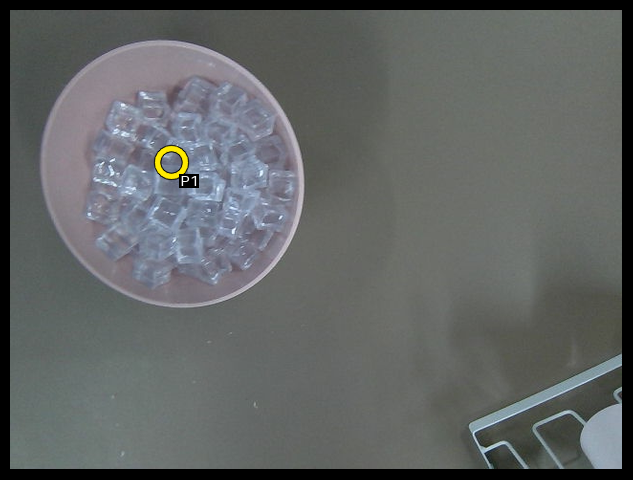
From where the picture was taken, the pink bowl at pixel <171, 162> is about 14.6 inches away.
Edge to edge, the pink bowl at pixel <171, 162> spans 7.9 inches.
